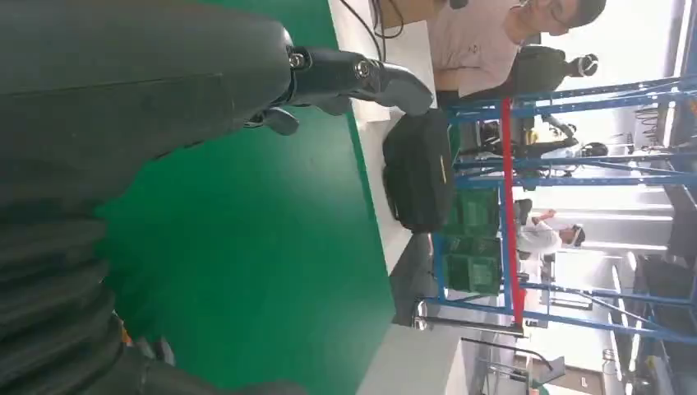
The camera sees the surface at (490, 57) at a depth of 54.1 inches.
